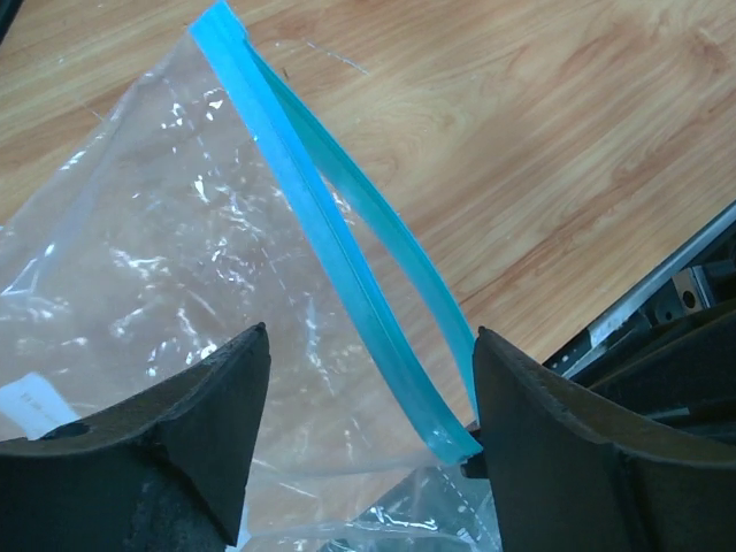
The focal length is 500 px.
Which edge of the image, right or left, is the white label @ (30, 401) closer to than the gripper is?
Options: left | right
left
At a constant speed, which of the white label @ (30, 401) or the light-blue zipper @ (246, 77) would the camera reach sooner if heading straight for it?
Options: the light-blue zipper | the white label
the light-blue zipper
Suppose the white label @ (30, 401) moved straight down the image without any sideways drift. Would it end up in the right half of the frame?
Options: no | yes
no
Is the light-blue zipper @ (246, 77) more or less of a hazard to an arm working on the left side of the view than to one on the right?
Options: less | more
more
To set a cup down right next to the light-blue zipper @ (246, 77), which side of the image should it go on, left or right?
Options: left | right
left
